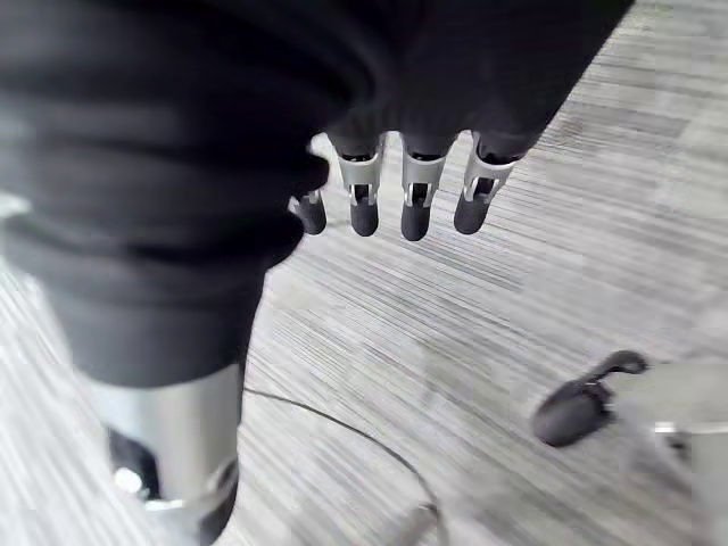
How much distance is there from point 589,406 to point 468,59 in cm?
54.4

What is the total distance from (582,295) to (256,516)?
2.423 ft

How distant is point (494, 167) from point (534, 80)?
5.0 cm

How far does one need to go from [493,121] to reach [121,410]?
129 mm

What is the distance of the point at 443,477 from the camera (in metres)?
0.57

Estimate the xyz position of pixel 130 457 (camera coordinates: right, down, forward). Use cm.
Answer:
(-7.5, 5.7, 11.4)

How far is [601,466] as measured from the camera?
0.49m

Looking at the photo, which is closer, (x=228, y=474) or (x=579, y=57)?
(x=579, y=57)

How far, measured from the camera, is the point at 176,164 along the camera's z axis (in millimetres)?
50

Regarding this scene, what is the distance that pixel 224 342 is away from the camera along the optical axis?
97mm

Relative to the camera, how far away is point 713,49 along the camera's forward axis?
0.52 metres

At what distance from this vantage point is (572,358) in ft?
1.72

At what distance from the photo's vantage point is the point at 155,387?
0.319ft

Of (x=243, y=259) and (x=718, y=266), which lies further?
(x=718, y=266)

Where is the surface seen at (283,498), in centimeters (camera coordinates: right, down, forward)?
(-14.1, 42.2, 68.3)

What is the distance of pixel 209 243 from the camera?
6.4 centimetres

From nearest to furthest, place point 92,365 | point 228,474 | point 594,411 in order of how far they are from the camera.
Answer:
1. point 92,365
2. point 228,474
3. point 594,411

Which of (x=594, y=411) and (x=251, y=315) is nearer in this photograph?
(x=251, y=315)

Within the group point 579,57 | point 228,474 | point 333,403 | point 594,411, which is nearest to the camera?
point 579,57

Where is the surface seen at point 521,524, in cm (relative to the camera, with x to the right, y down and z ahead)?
(25.0, 35.8, 51.4)

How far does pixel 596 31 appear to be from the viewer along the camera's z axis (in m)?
0.06

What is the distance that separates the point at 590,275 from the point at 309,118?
1.972 feet

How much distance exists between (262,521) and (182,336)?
0.78 m
